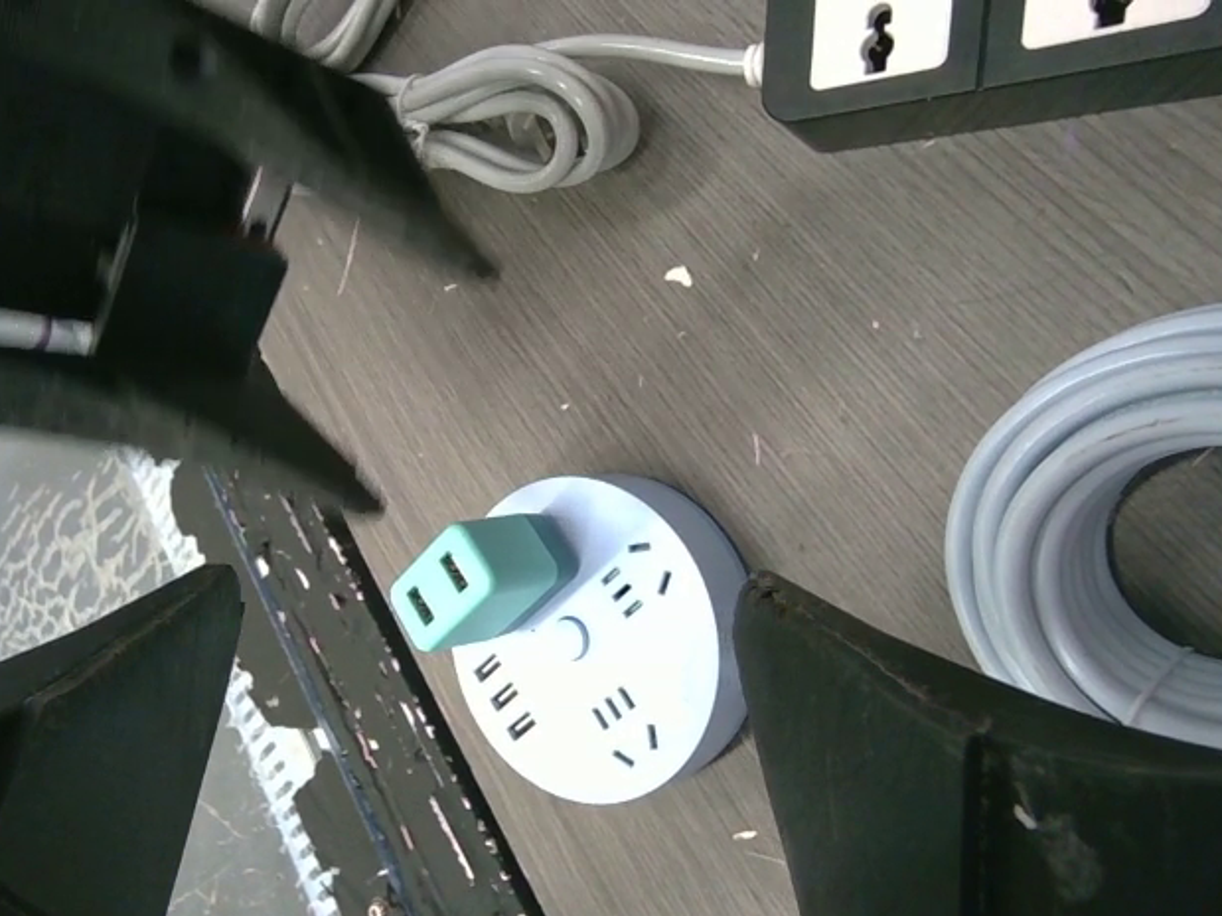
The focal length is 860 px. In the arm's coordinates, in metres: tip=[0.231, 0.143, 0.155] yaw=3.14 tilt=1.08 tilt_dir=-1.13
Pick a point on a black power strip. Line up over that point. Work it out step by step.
Black power strip: pixel (940, 68)
Where the gripper would land: (779, 558)
Gap right in the image ~ 0.057 m
Gap up in the image ~ 0.122 m
Image right, in the arm's axes = (cos(yaw), sin(yaw)) = (cos(3.14), sin(3.14)) = (-1.000, 0.002)
Image up, in the arm's axes = (-sin(yaw), cos(yaw)) = (-0.002, -1.000)
Move = gap right * image right + gap up * image up = 0.057 * (-1.000, 0.002) + 0.122 * (-0.002, -1.000) = (-0.057, -0.122) m
Target = tip + move = (0.231, 0.143) + (-0.057, -0.122) = (0.174, 0.021) m
Length of the move = sqrt((-0.057)**2 + (-0.122)**2) = 0.135 m
Lined up to begin with (within 0.02 m)? 0.135 >= 0.02, so no
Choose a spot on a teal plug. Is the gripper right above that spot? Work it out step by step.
Teal plug: pixel (498, 563)
Where the gripper would land: (779, 558)
Gap right in the image ~ -0.059 m
Gap up in the image ~ -0.001 m
Image right, in the arm's axes = (cos(yaw), sin(yaw)) = (cos(3.14), sin(3.14)) = (-1.000, 0.002)
Image up, in the arm's axes = (-sin(yaw), cos(yaw)) = (-0.002, -1.000)
Move = gap right * image right + gap up * image up = -0.059 * (-1.000, 0.002) + (-0.001) * (-0.002, -1.000) = (0.059, 0.001) m
Target = tip + move = (0.231, 0.143) + (0.059, 0.001) = (0.290, 0.144) m
Length of the move = sqrt(0.059**2 + 0.001**2) = 0.059 m
Lined up (within 0.02 m)? 0.059 >= 0.02, so no
